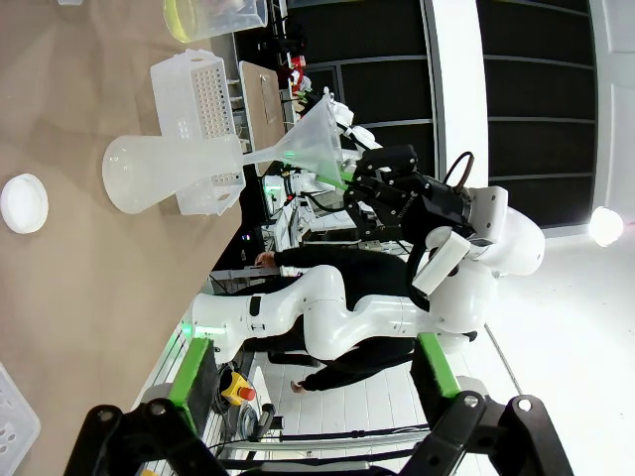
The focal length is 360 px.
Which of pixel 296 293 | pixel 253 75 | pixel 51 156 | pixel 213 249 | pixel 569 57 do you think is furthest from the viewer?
pixel 569 57

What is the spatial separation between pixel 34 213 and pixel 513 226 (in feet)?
1.791

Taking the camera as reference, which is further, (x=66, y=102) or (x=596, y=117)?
(x=596, y=117)

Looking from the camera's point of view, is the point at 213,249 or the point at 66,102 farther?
the point at 213,249

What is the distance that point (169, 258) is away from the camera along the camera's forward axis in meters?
0.541

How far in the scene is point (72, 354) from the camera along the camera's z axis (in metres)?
0.292

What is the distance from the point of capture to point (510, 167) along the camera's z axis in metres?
4.141

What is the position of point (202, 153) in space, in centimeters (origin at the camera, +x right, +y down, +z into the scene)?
(-13.0, -10.5, 39.1)

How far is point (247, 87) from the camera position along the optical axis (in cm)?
163.1

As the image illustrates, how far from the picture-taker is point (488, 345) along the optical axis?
9.386 ft

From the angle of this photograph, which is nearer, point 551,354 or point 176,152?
point 176,152

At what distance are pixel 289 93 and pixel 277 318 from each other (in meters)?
2.883

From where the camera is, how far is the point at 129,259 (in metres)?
0.425

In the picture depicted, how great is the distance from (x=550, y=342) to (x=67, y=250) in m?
3.460

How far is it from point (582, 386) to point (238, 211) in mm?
2884

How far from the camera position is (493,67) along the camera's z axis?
3612 millimetres

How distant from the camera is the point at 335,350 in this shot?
78.7cm

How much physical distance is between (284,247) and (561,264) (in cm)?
363.0

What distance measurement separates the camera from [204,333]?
843 millimetres

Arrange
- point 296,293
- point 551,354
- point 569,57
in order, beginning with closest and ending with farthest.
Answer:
point 296,293, point 551,354, point 569,57

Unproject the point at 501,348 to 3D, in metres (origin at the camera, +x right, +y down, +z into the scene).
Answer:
(1.612, 0.907, 2.762)

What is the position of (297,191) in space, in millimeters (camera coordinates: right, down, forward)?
(-107, -292, 1981)

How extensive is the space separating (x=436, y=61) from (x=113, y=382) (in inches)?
169.85
